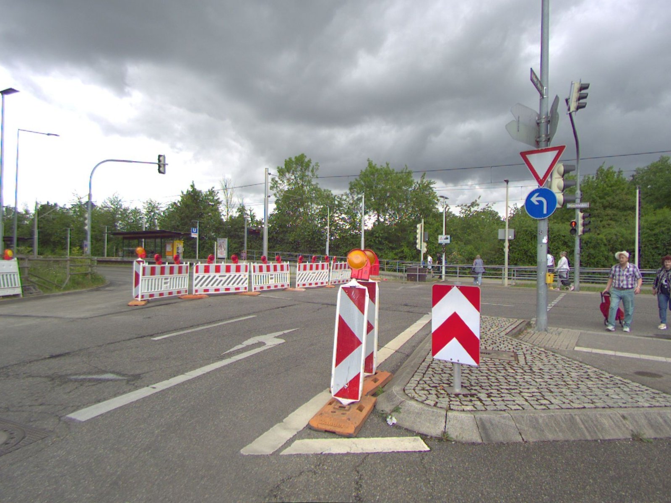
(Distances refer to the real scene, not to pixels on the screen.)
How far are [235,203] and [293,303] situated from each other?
154ft

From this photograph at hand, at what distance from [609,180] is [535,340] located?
55.2 metres

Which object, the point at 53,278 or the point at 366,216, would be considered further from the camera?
the point at 366,216

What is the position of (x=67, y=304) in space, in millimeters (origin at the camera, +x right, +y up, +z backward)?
(-6552, -1255, -9703)

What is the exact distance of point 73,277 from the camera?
14.9 meters

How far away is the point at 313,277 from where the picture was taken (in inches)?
680

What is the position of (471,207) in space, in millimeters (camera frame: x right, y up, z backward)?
(13999, 4342, -43633)

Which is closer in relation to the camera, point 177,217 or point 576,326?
point 576,326

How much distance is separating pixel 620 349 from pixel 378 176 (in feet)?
118

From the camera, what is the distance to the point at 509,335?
22.6 feet

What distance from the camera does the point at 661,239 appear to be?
1285 inches

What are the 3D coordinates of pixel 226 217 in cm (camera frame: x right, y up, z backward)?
(-1477, 437, -5500)

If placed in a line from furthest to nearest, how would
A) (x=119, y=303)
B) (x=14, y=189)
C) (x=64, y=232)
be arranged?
(x=64, y=232), (x=14, y=189), (x=119, y=303)

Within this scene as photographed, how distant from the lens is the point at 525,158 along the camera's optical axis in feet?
27.9

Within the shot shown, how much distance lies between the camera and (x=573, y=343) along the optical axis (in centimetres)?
698

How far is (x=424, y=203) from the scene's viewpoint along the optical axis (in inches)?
1613

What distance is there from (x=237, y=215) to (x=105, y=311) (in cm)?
4123

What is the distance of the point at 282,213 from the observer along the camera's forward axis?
47.1 metres

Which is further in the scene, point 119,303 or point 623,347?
point 119,303

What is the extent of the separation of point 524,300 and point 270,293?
8.07 metres

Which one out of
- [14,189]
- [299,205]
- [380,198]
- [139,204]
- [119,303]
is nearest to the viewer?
[119,303]

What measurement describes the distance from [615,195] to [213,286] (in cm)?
5289

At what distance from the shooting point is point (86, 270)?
53.9 ft
